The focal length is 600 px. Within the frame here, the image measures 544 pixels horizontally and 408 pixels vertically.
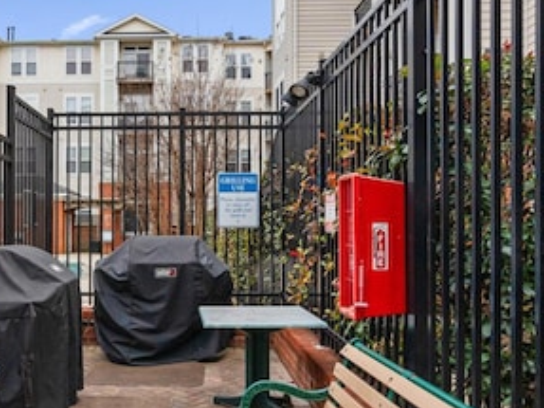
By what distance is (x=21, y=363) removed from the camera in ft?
10.8

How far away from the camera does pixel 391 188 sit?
3.08 metres

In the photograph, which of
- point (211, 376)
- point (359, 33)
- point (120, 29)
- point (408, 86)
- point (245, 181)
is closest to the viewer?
point (408, 86)

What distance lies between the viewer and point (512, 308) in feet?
7.05

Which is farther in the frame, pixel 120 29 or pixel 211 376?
pixel 120 29

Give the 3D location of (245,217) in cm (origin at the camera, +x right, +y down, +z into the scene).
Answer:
(-34, 16, 709)

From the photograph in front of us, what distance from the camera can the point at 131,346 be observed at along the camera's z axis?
595cm

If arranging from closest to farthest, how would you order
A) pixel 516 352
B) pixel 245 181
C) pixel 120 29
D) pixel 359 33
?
pixel 516 352 → pixel 359 33 → pixel 245 181 → pixel 120 29

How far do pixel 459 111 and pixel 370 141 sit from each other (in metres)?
1.41

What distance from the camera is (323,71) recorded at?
5.40 metres

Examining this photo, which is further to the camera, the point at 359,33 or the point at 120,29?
the point at 120,29

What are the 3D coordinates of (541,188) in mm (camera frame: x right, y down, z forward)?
(788, -42, 2013)

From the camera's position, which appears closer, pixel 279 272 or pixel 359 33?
pixel 359 33

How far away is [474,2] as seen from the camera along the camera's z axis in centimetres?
240

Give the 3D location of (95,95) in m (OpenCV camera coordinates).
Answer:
(-9.85, -6.02, 32.52)

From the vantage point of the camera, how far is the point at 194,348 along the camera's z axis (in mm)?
6094

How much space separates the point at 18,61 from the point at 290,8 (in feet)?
70.7

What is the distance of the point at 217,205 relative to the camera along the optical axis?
23.1 feet

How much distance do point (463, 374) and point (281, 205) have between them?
4785mm

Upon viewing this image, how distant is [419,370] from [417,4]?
5.65 feet

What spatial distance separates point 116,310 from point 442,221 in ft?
13.6

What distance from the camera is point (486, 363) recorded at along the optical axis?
317 centimetres

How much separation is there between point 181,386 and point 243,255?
9.19ft
